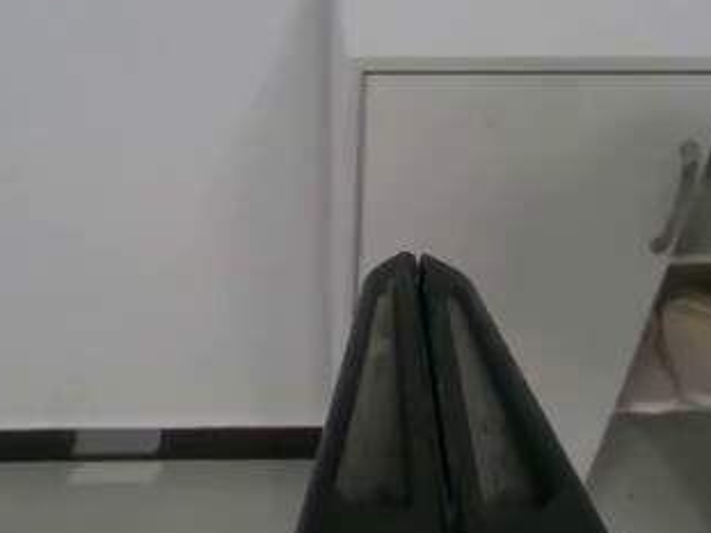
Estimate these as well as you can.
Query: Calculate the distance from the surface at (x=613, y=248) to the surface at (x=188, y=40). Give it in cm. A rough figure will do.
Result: approximately 47 centimeters
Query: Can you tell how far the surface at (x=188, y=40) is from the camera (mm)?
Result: approximately 774 millimeters
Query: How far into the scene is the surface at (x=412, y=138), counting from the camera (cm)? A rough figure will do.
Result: approximately 54 centimeters
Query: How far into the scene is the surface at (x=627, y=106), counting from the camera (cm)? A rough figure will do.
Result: approximately 55 centimeters
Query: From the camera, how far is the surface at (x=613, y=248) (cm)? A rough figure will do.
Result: approximately 63 centimeters
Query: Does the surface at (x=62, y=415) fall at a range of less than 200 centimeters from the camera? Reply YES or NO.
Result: YES
